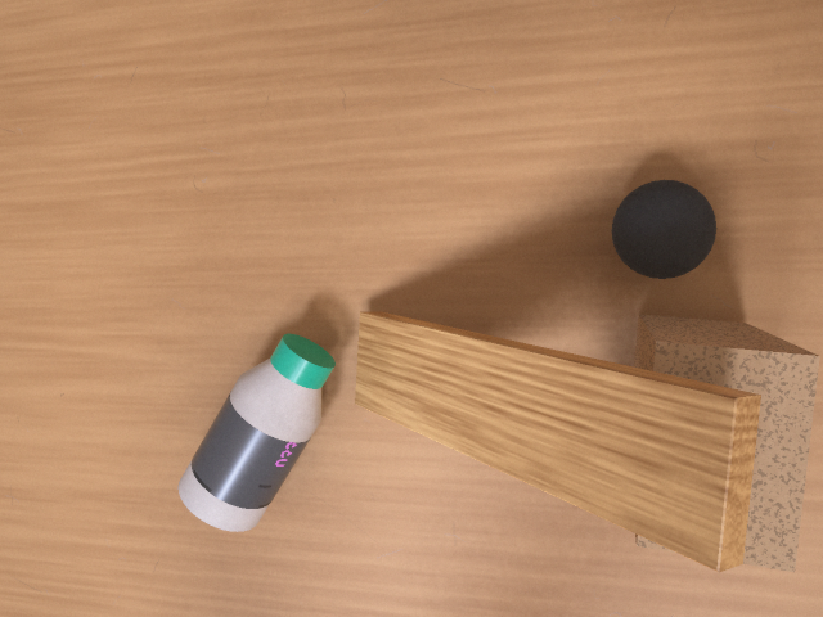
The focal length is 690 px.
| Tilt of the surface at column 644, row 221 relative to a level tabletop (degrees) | 25 degrees |
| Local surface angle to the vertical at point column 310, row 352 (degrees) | 0 degrees |
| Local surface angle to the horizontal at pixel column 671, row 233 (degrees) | 8 degrees |
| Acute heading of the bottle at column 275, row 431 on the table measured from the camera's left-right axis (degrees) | 57 degrees |
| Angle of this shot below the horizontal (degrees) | 74 degrees |
